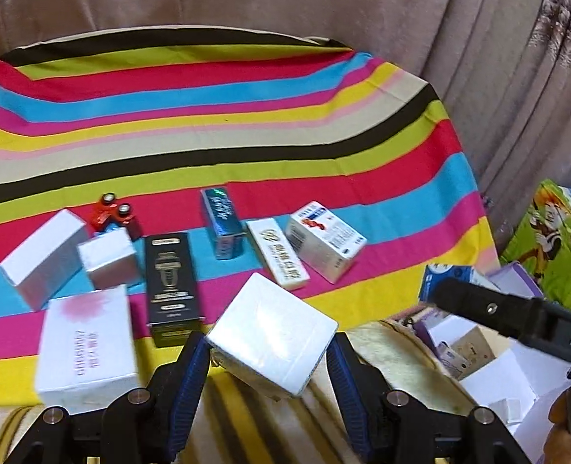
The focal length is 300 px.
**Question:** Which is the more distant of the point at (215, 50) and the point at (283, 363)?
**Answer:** the point at (215, 50)

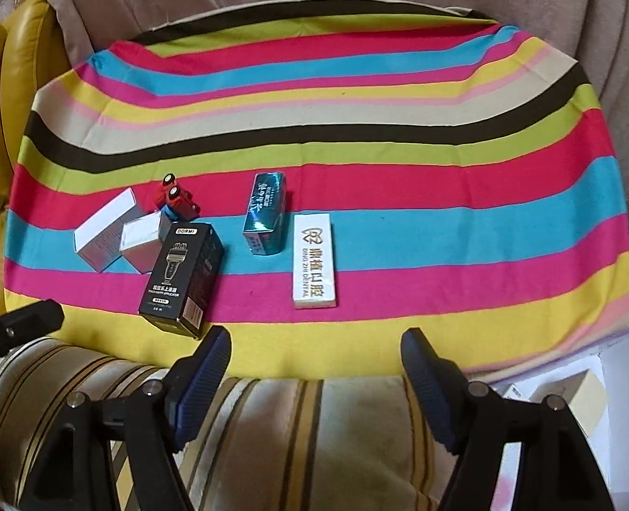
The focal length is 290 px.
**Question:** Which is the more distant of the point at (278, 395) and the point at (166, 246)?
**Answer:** the point at (166, 246)

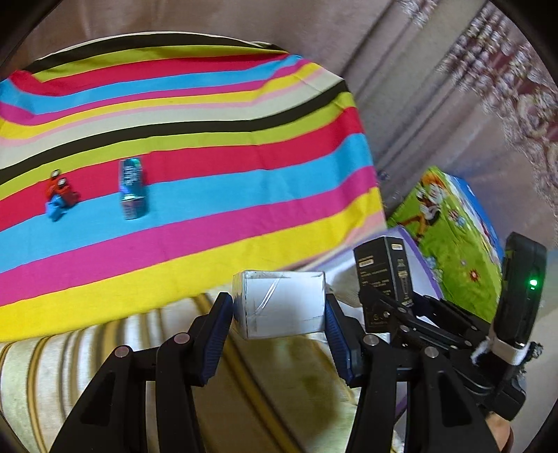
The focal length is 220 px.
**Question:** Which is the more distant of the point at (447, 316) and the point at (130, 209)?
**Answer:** the point at (130, 209)

